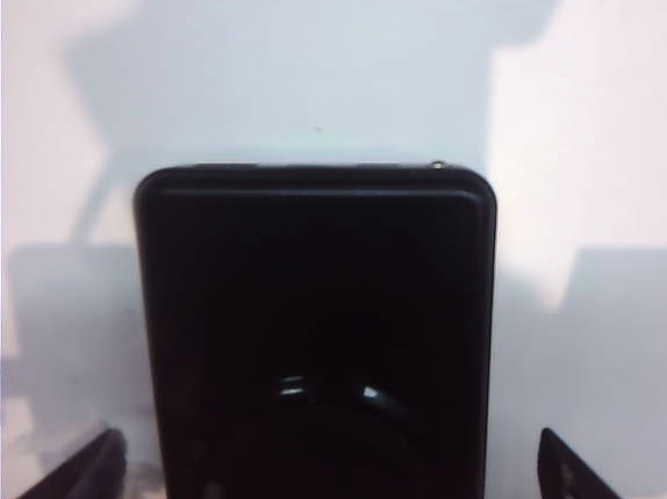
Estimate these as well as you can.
If I'm the end effector, what's the offset to the power bank seen at (314,316) from my fingertips? 0cm to the left / 1cm up / 2cm forward.
